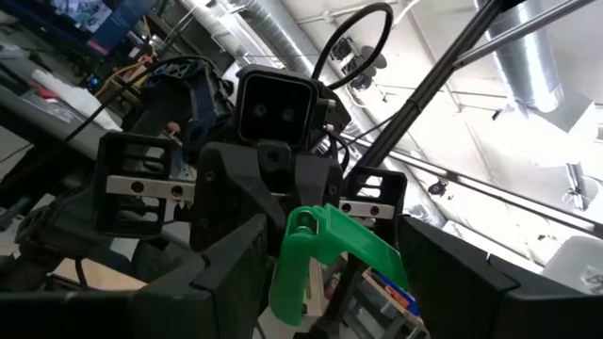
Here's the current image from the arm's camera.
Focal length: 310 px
How far does the camera sit from the spot at pixel (226, 316)? I need it in centimeters. Reply in plain English. Looks like 7 centimeters.
Is the spot at pixel (574, 139) out past 100 centimeters from the camera? Yes.
Find the real distance, not the image one, between the spot at pixel (226, 316) and the spot at pixel (385, 108). I need it in centimeters. Reply in plain English. Approximately 423 centimeters.
I'm trying to figure out if the spot at pixel (385, 108) or the spot at pixel (515, 58) is closer to the camera. Which? Reply in plain English. Closer: the spot at pixel (515, 58)
State how much farther from the camera the spot at pixel (582, 123) is than the spot at pixel (426, 254). I need it in centimeters. Reply in plain English. The spot at pixel (582, 123) is 194 centimeters farther back.
Tell me the distance from the viewpoint to the spot at pixel (227, 290). I need it in centimeters. Reply in plain English. Roughly 7 centimeters.
